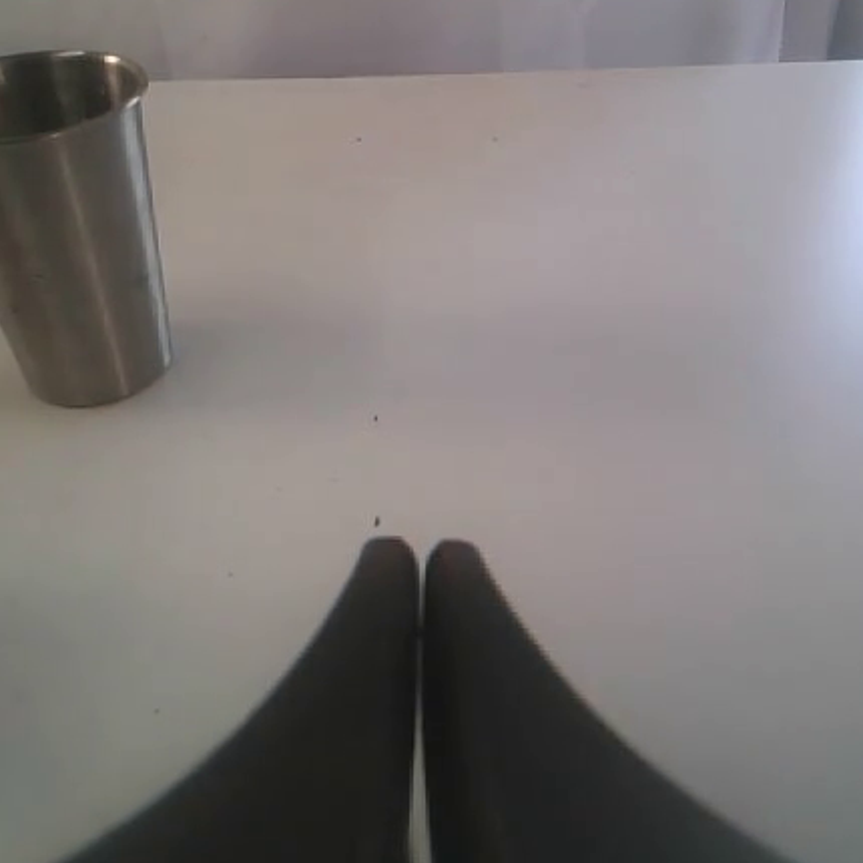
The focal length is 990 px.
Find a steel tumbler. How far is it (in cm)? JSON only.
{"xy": [33, 147], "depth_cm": 33.8}
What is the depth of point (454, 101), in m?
0.69
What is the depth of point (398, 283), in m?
0.49
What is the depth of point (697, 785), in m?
0.27
